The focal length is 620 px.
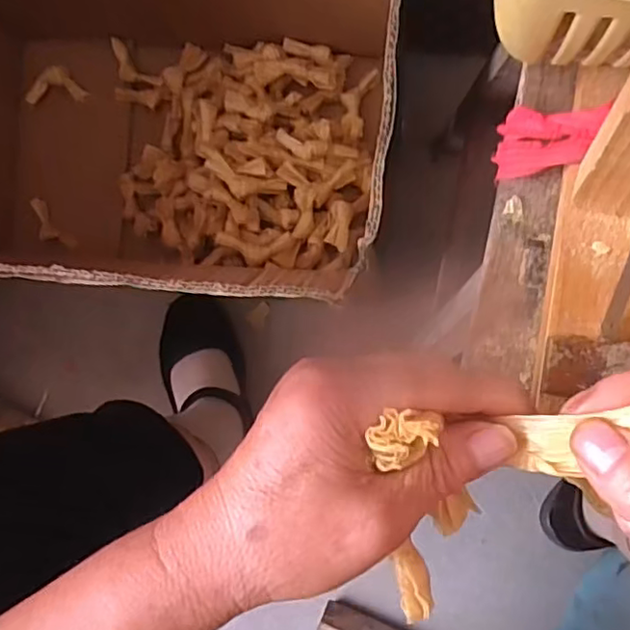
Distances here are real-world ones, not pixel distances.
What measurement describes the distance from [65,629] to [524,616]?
558 millimetres

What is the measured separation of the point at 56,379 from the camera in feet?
2.43

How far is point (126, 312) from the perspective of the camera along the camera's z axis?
0.72m

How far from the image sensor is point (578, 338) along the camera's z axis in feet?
0.93

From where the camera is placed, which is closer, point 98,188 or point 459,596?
point 459,596

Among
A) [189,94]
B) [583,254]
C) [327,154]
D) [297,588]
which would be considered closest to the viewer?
[297,588]

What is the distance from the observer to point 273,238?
613 millimetres

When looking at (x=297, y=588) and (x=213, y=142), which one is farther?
(x=213, y=142)

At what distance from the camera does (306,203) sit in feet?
2.02

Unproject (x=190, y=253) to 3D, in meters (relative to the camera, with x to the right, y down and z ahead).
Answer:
(-0.124, -0.058, 0.653)

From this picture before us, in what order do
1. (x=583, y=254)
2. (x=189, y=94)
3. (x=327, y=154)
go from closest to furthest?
(x=583, y=254)
(x=327, y=154)
(x=189, y=94)

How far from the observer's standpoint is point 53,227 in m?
0.72

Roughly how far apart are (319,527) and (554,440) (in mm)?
86

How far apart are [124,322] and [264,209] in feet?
0.71

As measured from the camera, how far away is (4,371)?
0.75 meters

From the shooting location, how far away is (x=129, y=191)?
2.395 ft

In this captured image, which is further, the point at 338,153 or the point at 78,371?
the point at 78,371

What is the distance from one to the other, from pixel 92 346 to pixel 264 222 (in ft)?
0.86

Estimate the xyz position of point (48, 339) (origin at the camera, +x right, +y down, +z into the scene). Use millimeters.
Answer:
(-304, 33, 742)

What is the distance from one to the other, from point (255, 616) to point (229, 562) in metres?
0.54

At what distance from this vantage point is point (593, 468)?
0.19 m

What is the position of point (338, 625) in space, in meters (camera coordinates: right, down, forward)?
(0.026, 0.334, 0.630)

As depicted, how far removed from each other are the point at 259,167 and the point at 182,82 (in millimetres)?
179
